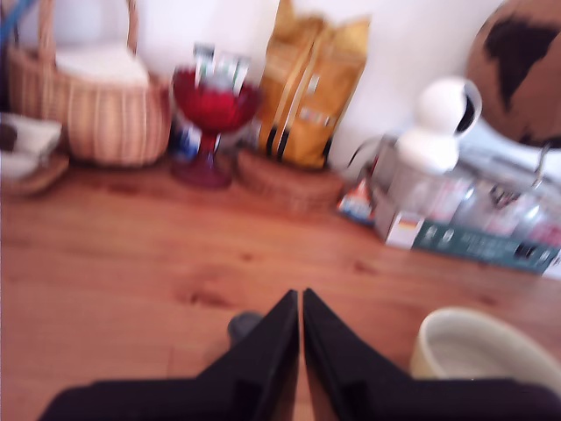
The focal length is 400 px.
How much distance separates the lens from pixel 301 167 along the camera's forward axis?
658 mm

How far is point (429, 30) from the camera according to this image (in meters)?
0.635

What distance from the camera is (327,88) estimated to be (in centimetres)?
59.1

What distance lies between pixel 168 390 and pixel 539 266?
0.692 m

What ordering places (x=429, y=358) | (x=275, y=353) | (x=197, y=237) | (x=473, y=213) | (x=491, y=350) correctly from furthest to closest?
1. (x=473, y=213)
2. (x=197, y=237)
3. (x=491, y=350)
4. (x=429, y=358)
5. (x=275, y=353)

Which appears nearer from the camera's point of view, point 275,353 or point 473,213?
point 275,353

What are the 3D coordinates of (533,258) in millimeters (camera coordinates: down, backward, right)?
(74, -604, 378)

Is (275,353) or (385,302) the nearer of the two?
(275,353)

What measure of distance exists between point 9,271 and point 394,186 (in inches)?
18.59

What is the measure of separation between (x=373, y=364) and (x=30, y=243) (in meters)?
0.368

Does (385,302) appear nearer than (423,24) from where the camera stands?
Yes

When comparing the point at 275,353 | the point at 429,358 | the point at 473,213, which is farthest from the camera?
the point at 473,213

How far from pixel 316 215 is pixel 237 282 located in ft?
0.695

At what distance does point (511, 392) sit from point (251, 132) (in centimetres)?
63.9

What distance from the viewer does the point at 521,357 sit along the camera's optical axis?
0.331 metres

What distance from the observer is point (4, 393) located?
0.777 ft

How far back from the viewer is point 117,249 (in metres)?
0.383

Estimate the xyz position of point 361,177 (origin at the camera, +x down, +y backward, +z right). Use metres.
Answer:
(-0.054, -0.667, 0.131)

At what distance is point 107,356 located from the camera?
0.279 metres

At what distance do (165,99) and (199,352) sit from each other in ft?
1.255

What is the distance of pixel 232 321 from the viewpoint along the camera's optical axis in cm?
29.1

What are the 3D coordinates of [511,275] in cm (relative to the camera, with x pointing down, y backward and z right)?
(9.4, -56.1, 32.0)

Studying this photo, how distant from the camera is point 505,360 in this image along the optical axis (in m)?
0.339
